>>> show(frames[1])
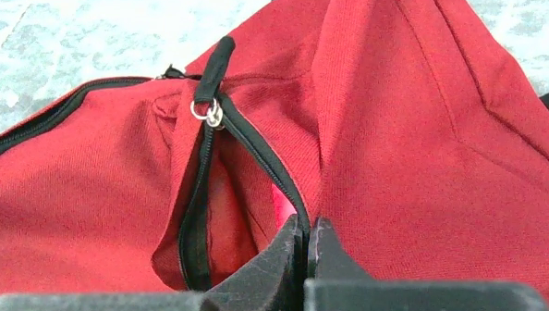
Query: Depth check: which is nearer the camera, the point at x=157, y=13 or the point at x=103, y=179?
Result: the point at x=103, y=179
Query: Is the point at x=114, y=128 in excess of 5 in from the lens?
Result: yes
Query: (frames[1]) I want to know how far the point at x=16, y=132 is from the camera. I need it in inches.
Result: approx. 10 in
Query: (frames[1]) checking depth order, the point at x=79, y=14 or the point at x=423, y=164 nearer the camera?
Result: the point at x=423, y=164
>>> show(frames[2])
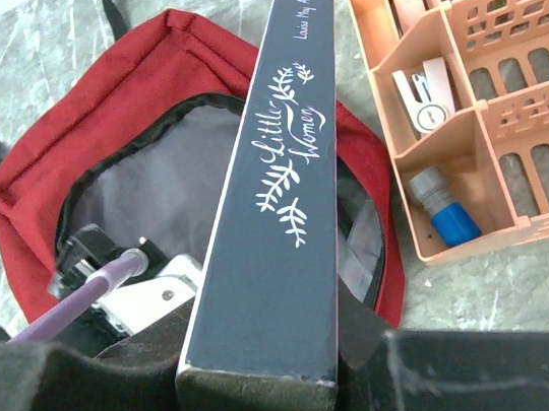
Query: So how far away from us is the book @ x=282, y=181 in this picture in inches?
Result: approx. 3 in
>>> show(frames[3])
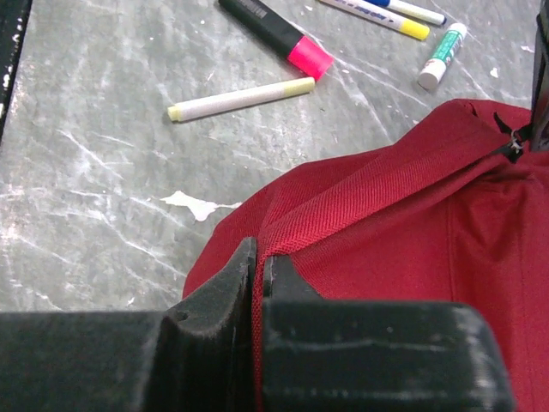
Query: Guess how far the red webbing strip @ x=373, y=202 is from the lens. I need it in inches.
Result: approx. 7 in
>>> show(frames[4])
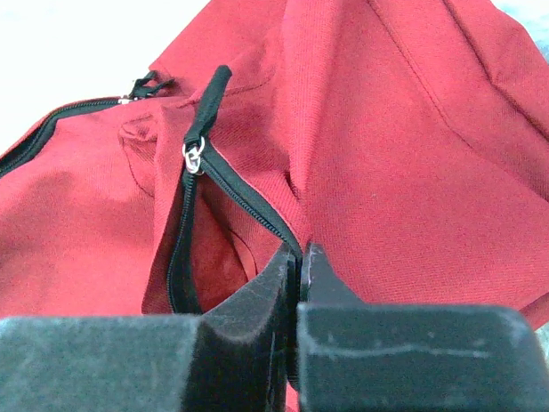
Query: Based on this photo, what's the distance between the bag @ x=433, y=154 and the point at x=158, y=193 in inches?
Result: approx. 6 in
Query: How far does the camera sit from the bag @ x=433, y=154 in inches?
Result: approx. 9 in
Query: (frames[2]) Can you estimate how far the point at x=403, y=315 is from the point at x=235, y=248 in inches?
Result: approx. 12 in
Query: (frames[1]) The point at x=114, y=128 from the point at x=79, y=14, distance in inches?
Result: approx. 10 in
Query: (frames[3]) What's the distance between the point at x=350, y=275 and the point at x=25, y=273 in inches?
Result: approx. 8 in
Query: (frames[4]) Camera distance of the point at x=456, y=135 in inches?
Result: approx. 9 in
